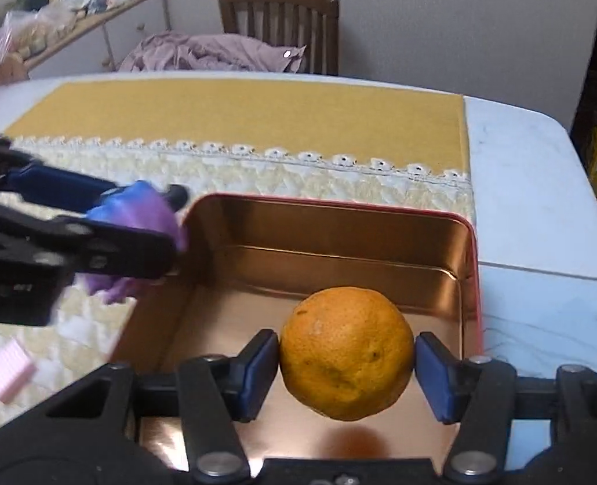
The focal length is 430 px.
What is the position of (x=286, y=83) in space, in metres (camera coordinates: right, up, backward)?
(-0.019, 0.205, -0.532)

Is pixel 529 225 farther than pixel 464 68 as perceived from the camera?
No

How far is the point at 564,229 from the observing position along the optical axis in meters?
0.32

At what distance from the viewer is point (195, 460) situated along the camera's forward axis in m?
0.06

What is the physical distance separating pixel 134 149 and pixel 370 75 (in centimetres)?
92.1

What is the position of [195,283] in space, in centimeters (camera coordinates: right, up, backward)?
(-7.2, -2.8, -29.4)

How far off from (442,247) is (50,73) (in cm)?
94.7

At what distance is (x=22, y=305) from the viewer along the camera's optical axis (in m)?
0.10

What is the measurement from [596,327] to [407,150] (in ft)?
0.80

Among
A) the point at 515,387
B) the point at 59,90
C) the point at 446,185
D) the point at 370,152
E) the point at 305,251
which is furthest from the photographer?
the point at 59,90

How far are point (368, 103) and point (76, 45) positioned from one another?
0.81 metres

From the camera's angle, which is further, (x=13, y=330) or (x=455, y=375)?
(x=13, y=330)

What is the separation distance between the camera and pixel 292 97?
505mm

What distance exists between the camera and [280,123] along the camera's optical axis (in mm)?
462

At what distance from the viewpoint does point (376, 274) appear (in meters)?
0.29

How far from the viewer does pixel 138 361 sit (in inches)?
9.04

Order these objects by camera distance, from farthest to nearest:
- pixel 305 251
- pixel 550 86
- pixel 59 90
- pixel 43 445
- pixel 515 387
pixel 550 86 > pixel 59 90 > pixel 305 251 > pixel 515 387 > pixel 43 445

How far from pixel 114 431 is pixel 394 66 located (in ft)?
4.11

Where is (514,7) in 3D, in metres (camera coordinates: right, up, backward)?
(0.557, 0.632, -0.916)

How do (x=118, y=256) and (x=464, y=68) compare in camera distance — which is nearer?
(x=118, y=256)

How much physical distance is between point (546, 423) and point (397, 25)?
1.12 m

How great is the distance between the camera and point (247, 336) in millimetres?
276

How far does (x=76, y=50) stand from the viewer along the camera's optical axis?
2.880 feet
